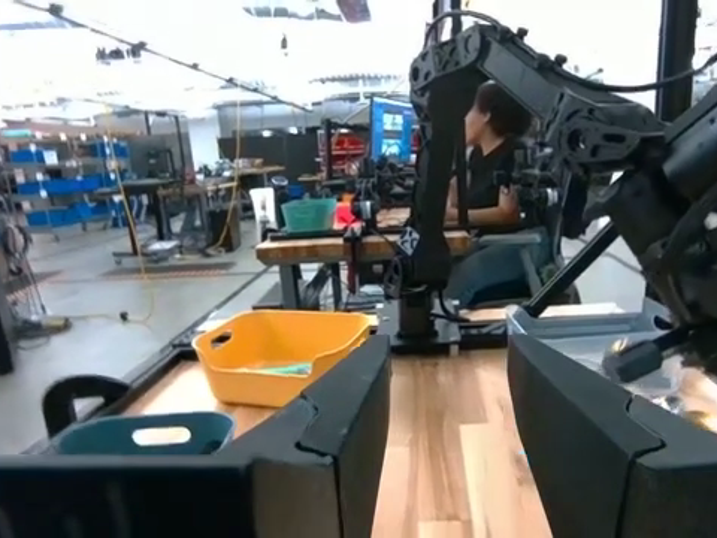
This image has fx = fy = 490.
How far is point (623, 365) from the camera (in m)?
0.351
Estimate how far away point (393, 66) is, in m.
4.901
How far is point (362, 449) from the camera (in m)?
0.070
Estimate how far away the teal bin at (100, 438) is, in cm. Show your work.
True span ≈ 13.5 cm
Edge pixels: (61, 434), (232, 434)
Span in the image = 232 − 61 = 171 px
Distance from the camera = focal length × true span / span in the image = 490 × 13.5 / 171 = 38.7 cm
